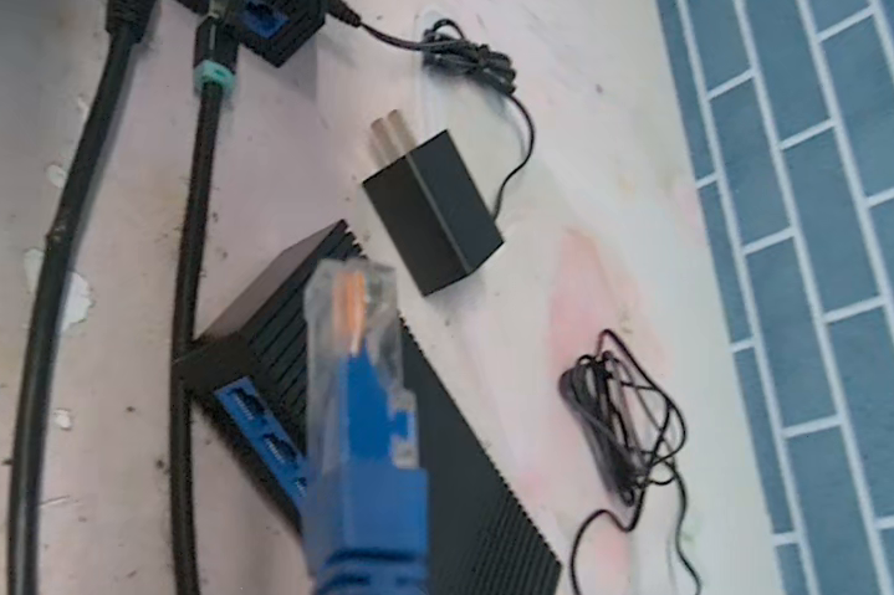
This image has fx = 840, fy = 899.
> What's the grasp width for the plug at (427,201) (centimetres)? Reply in plain English.
The plug at (427,201) is approximately 3.9 centimeters in width.
> How long would the plug at (427,201) be if I held it up to a ruler (centimetres)? Reply in plain English.
The overall length of the plug at (427,201) works out to 6.6 centimeters.
> So how far away from us is the plug at (427,201) in this picture (centimetres)? Reply in plain English.
The plug at (427,201) has a depth from the camera of 31.1 centimeters.
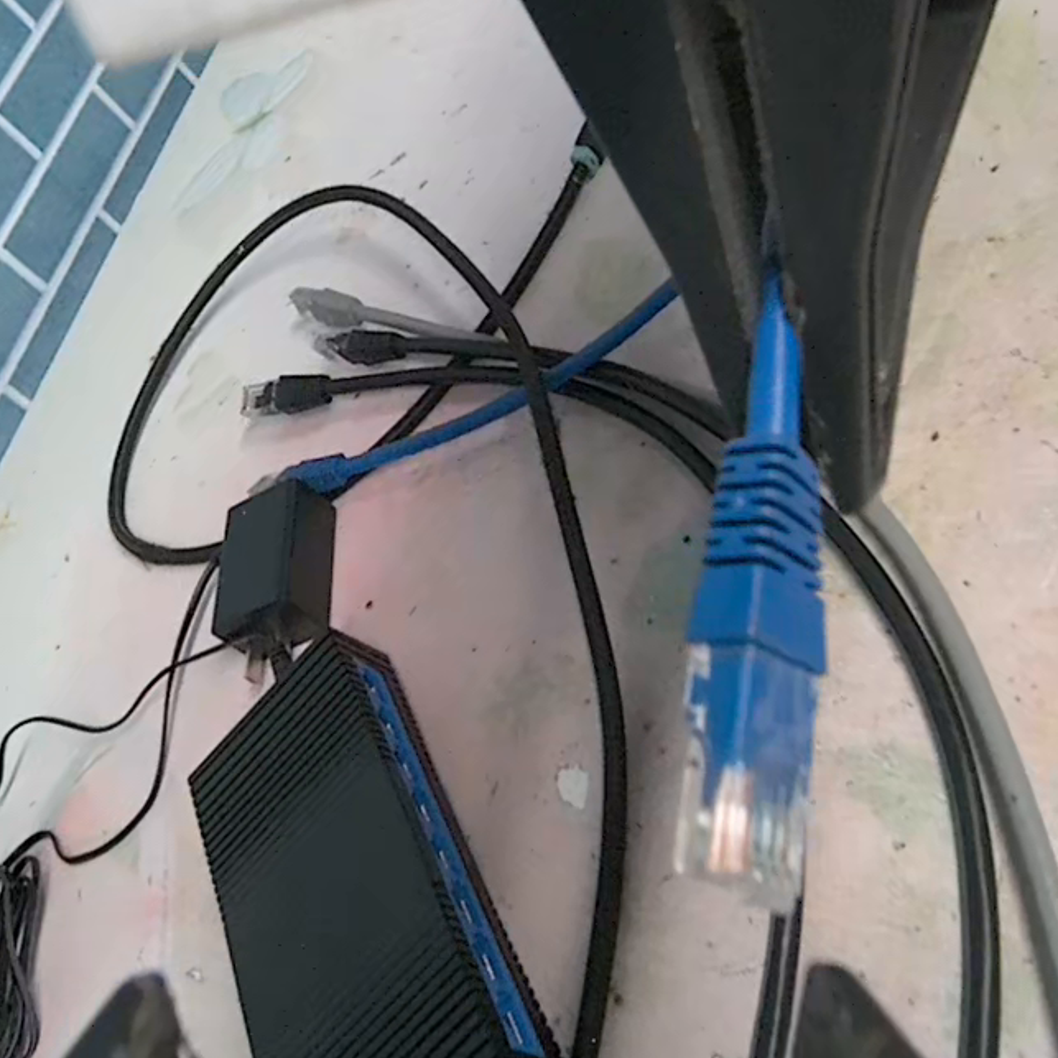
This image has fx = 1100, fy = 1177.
> What's the grasp width for the blue plug at (764,550) (centimetres)? Reply in plain English.
The blue plug at (764,550) is approximately 1.3 centimeters in width.
> How long would the blue plug at (764,550) be if I held it up to a ruler (centimetres)? Reply in plain English.
The overall length of the blue plug at (764,550) works out to 6.2 centimeters.
> So how far away from us is the blue plug at (764,550) in this picture (centimetres)? Reply in plain English.
The blue plug at (764,550) has a depth from the camera of 11.4 centimeters.
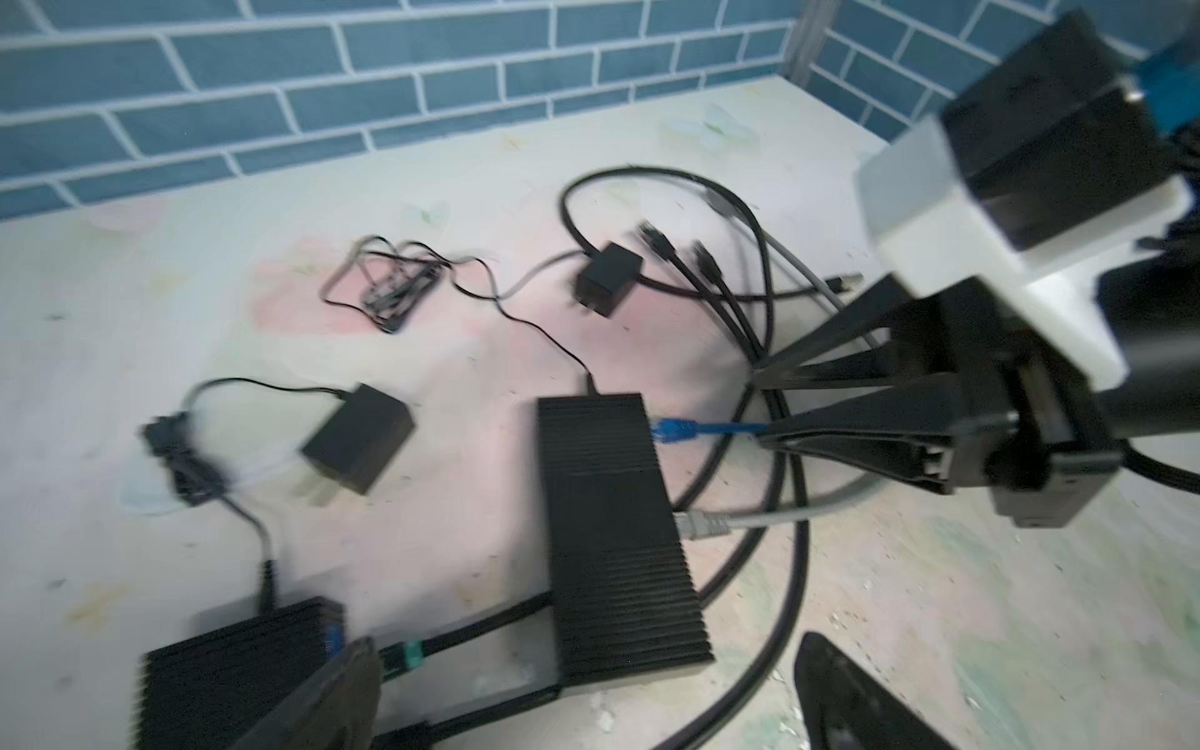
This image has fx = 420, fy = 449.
> So how far away from us is the plug at (606,279) in this picture (centimetres)? Reply in plain English.
The plug at (606,279) has a depth from the camera of 31.5 centimeters.
